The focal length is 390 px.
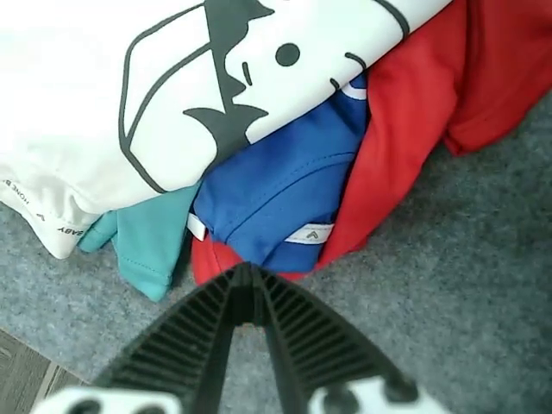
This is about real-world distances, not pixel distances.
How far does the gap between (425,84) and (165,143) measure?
0.116 meters

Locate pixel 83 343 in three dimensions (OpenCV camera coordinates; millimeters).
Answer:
(-120, 86, 246)

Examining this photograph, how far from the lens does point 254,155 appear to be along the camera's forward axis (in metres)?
0.178

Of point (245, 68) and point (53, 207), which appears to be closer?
point (245, 68)

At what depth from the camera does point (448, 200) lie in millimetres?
201

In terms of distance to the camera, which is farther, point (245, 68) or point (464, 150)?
point (464, 150)

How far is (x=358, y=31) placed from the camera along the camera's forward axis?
0.525 ft

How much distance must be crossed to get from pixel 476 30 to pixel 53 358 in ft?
0.995

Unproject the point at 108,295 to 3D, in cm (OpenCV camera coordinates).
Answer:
(-10.3, 5.4, 24.1)

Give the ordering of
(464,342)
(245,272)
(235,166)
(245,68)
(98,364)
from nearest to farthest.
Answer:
(245,272) < (245,68) < (235,166) < (464,342) < (98,364)

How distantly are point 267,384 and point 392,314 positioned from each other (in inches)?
3.25

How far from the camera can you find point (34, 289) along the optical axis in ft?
0.821

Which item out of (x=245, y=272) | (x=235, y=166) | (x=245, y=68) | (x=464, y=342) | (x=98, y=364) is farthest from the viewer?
(x=98, y=364)

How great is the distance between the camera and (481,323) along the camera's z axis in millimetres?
200

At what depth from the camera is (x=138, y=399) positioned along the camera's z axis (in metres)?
0.073

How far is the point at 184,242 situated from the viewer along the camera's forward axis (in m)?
0.228

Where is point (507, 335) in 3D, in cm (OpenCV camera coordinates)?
(11.8, 6.5, 19.8)

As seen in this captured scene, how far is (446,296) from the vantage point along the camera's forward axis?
0.664 feet

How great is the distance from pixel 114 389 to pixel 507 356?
19.7 cm

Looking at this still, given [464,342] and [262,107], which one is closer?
[262,107]

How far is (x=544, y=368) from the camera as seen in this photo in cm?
19.6

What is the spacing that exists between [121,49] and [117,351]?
0.178 metres

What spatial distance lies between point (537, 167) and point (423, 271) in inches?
2.98
